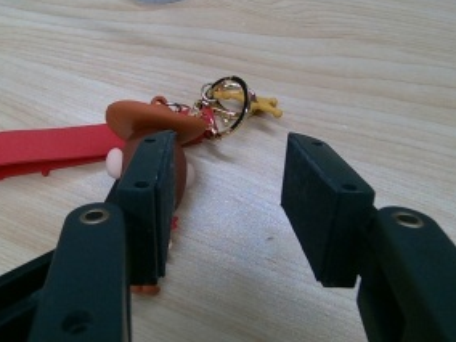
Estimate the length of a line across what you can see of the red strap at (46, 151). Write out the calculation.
Actual span ≈ 1.9 cm
Edge pixels: (44, 130), (48, 172)
Span in the image = sqrt((48 - 44)^2 + (172 - 130)^2) = 42 px
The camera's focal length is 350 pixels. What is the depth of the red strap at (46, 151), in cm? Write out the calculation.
Depth = focal length * actual span / span in the image = 350 * 1.9 / 42 = 15.8 cm
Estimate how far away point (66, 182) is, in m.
0.155
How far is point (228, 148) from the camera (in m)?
0.165
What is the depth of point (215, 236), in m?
0.142
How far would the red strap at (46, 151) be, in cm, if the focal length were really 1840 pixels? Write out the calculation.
Depth = focal length * actual span / span in the image = 1840 * 1.9 / 42 = 83.2 cm
